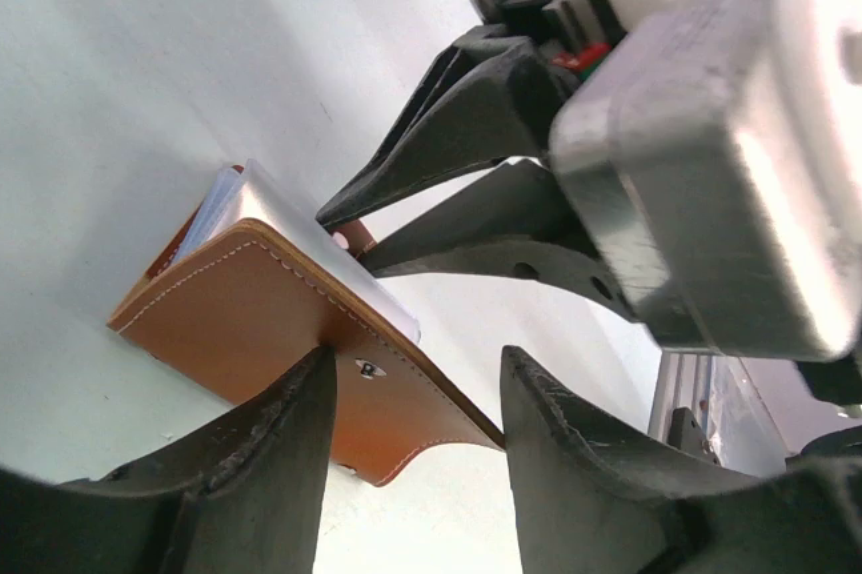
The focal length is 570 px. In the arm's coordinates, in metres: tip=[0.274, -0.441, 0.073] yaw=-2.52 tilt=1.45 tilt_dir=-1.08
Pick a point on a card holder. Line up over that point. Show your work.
Card holder: at (229, 310)
Where the gripper would land: (273, 411)
Gap right in the image ~ -0.041 m
Gap up in the image ~ 0.007 m
Image right, in the arm's axes = (cos(yaw), sin(yaw)) = (cos(-2.52), sin(-2.52)) = (-0.813, -0.582)
Image up, in the arm's axes = (-sin(yaw), cos(yaw)) = (0.582, -0.813)
Move = gap right * image right + gap up * image up = -0.041 * (-0.813, -0.582) + 0.007 * (0.582, -0.813) = (0.037, 0.018) m
New position = tip + move = (0.274, -0.441) + (0.037, 0.018) = (0.311, -0.423) m
Length of the move = sqrt(0.037**2 + 0.018**2) = 0.041 m
Lined up to begin with (within 0.02 m)? 0.041 >= 0.02, so no
